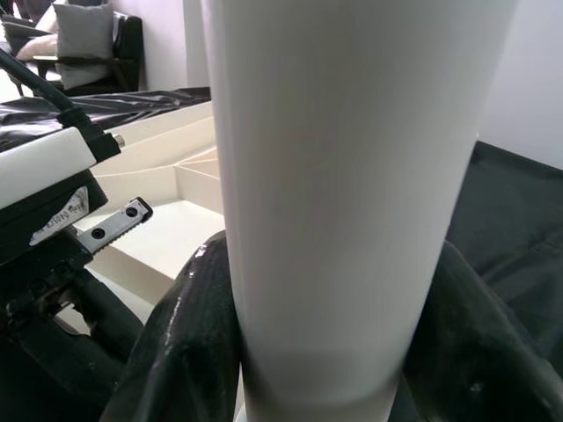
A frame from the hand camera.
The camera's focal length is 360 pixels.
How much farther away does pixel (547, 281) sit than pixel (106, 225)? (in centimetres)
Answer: Pixel (547, 281) sits 12.0 cm further back.
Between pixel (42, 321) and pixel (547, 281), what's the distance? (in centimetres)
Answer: Around 32.0 cm, point to point.
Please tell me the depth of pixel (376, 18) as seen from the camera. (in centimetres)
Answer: That's 4.2 cm.
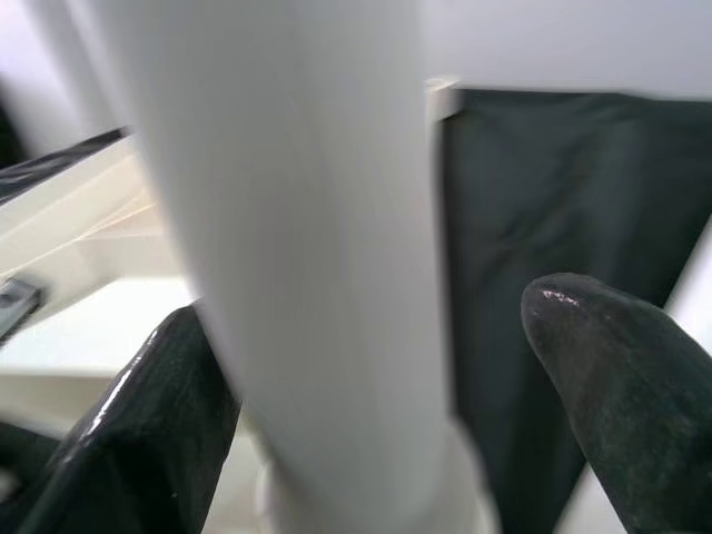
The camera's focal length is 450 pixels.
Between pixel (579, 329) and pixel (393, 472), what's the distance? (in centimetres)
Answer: Around 4.0 cm, point to point.
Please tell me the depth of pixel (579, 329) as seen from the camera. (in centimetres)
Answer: That's 7.8 cm.
